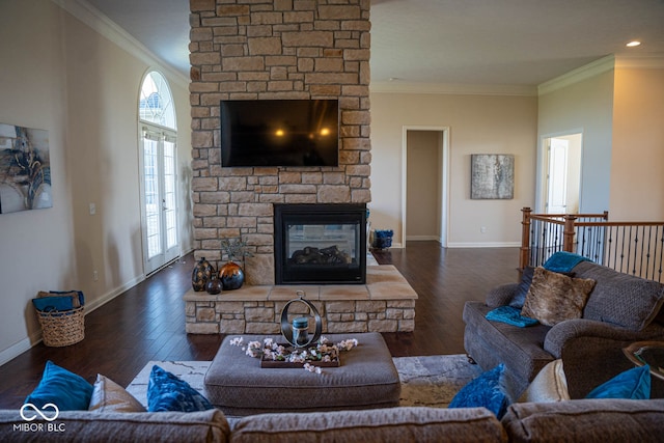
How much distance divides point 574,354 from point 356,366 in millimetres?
1231

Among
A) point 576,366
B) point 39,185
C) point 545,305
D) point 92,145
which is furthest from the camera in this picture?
point 92,145

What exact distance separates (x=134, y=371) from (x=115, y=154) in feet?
10.1

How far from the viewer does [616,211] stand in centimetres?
693

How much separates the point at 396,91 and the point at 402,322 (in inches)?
221

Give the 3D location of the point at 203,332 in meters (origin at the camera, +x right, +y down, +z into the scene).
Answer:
(-1.19, 1.03, 4.23)

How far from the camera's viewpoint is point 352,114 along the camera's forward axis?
4.41 metres

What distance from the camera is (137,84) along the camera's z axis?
20.1 feet

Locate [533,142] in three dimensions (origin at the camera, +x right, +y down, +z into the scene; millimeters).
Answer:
(3998, -1562, 9055)

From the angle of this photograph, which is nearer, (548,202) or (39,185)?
(39,185)

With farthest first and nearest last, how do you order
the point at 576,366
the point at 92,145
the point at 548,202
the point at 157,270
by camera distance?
the point at 548,202, the point at 157,270, the point at 92,145, the point at 576,366

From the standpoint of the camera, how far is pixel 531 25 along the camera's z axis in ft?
17.7

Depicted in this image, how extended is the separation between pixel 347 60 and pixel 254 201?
1615 millimetres

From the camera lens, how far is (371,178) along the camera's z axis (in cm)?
868

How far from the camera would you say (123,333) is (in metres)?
4.21

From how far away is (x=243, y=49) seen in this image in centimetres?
432

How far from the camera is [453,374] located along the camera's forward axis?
11.0 ft

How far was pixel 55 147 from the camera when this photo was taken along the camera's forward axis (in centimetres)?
428

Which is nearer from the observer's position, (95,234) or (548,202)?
(95,234)

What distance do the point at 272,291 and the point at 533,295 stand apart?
229 centimetres

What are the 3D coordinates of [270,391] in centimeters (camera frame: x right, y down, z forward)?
(-32, 88, 237)

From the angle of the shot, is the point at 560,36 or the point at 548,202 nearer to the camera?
the point at 560,36

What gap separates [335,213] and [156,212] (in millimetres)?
3633
